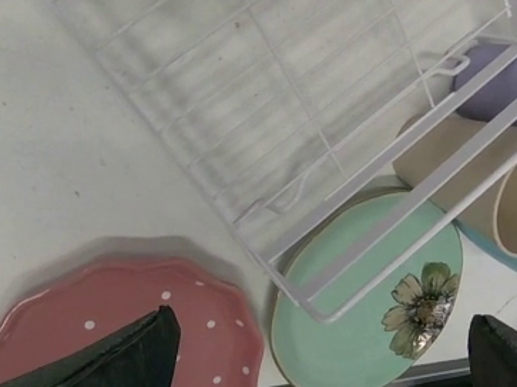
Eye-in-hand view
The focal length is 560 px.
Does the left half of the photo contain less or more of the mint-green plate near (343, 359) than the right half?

Less

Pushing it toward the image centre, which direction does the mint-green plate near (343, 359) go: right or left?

Left

